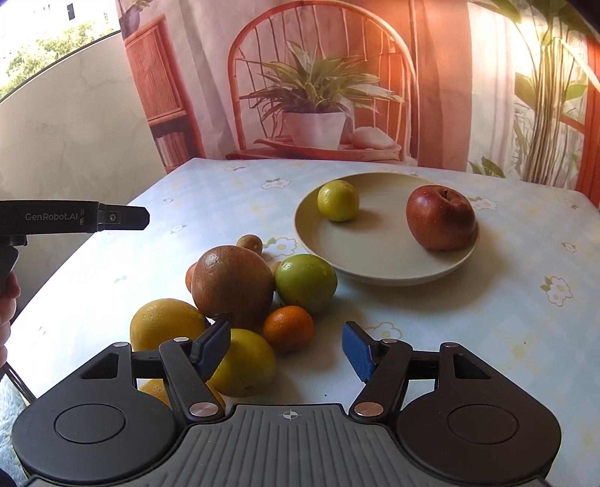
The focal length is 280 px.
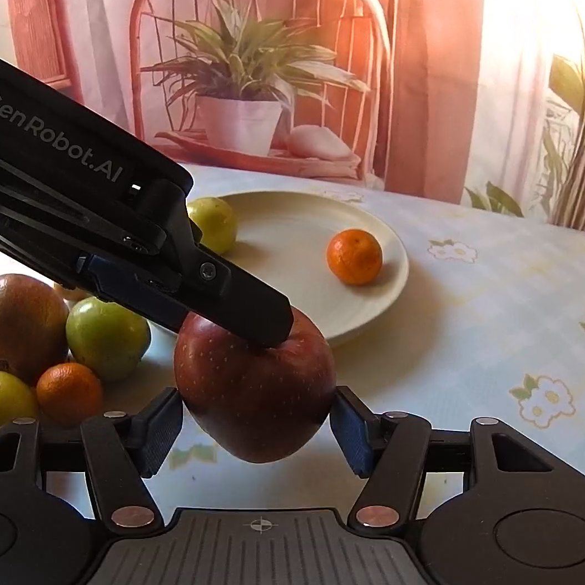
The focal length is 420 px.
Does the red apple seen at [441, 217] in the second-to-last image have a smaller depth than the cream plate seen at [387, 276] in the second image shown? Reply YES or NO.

YES

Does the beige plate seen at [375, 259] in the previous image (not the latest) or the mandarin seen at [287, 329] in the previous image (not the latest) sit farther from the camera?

The beige plate

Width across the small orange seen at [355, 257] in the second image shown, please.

3.9 cm

